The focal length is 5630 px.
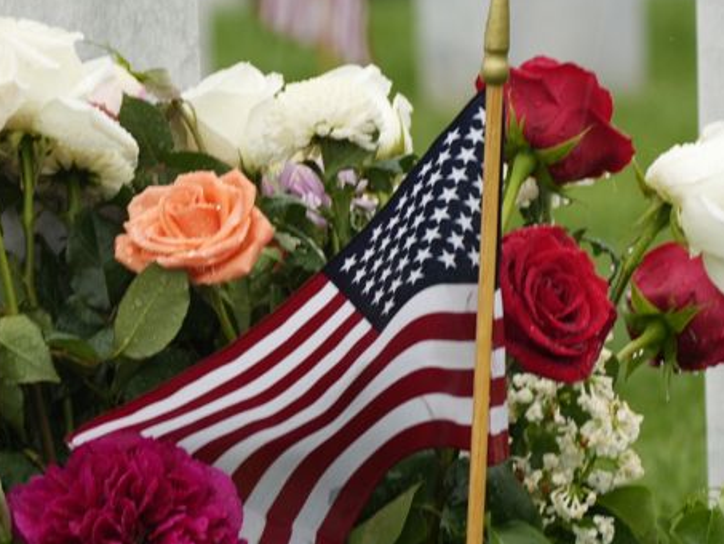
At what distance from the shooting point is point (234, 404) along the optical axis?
22.9ft

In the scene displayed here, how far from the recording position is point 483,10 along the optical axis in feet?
82.8

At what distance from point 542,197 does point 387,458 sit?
64 cm

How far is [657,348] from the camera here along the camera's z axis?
299 inches

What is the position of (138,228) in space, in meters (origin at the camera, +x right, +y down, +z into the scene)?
(-0.29, -0.06, 7.27)

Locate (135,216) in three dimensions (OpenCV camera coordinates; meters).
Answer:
(-0.29, -0.07, 7.29)

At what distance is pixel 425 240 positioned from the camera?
6.96 metres

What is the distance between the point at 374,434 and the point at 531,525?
1.04 feet

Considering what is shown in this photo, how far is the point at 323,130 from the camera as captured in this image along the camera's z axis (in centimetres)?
760

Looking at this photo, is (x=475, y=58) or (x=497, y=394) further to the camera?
(x=475, y=58)

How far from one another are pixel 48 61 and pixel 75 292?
14.3 inches

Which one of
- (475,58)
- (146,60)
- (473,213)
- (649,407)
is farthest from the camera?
(475,58)

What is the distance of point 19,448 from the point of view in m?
7.57

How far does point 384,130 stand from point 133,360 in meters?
0.63

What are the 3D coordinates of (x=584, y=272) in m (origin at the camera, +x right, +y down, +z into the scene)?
(0.28, 0.00, 7.10)

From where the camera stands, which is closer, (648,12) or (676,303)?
(676,303)

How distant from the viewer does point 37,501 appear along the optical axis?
692 cm

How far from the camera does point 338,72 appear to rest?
783 centimetres

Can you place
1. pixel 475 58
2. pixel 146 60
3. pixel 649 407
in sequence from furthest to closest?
pixel 475 58
pixel 649 407
pixel 146 60

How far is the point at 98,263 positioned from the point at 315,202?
1.12 feet

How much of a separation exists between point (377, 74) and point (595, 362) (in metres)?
0.71

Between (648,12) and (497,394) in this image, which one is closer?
(497,394)

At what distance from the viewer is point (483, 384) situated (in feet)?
22.6
